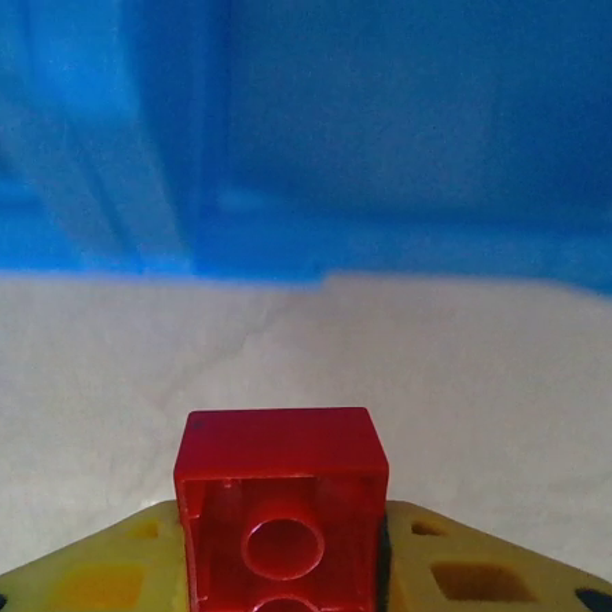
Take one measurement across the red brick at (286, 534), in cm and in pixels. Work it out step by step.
Real size ≈ 2.9 cm
Opposite edges: (186, 534), (380, 534)
Apparent size = 380 − 186 = 194 px
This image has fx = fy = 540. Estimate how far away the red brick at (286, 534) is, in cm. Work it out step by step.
Depth = focal length × real size / apparent size = 540 × 2.9 / 194 = 8.1 cm
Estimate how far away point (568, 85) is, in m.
0.166
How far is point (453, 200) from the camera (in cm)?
17.5
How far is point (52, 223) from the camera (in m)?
0.124
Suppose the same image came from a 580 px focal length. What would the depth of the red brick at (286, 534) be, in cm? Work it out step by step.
Depth = focal length × real size / apparent size = 580 × 2.9 / 194 = 8.7 cm
